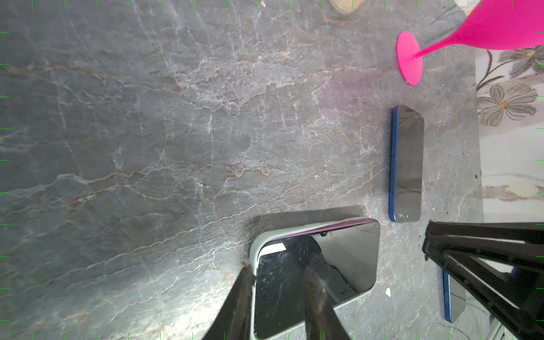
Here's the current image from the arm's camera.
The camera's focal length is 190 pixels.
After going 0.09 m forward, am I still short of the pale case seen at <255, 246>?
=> no
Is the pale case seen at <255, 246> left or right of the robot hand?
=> left
